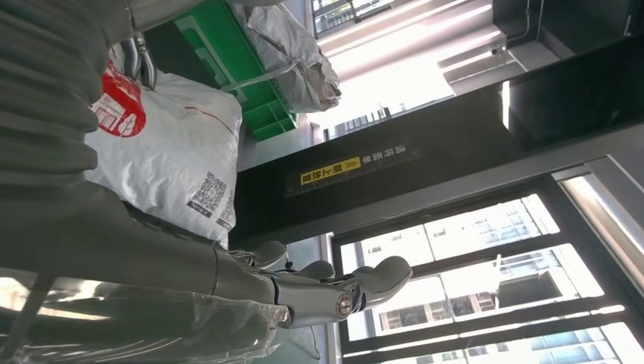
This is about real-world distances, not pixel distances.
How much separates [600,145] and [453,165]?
0.158m

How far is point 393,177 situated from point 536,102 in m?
0.198

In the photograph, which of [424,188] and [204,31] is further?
[204,31]

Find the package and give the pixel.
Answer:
[174, 151]

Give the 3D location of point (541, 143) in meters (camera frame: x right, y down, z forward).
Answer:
(0.250, -0.049, 0.368)

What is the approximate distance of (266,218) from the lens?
46.4 cm

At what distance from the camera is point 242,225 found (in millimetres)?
474

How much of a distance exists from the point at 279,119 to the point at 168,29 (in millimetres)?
251

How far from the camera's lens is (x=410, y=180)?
407mm

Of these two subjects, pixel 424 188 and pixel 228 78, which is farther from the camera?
pixel 228 78

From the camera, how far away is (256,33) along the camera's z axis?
0.524 metres

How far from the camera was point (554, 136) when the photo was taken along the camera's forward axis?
36.6cm

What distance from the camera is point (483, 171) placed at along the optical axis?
14.80 inches

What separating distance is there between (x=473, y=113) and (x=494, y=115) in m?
0.025

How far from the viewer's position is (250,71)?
60.3 centimetres

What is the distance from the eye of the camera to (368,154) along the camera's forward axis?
46.2cm

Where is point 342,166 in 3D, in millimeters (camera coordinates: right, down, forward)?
(31, -29, 468)
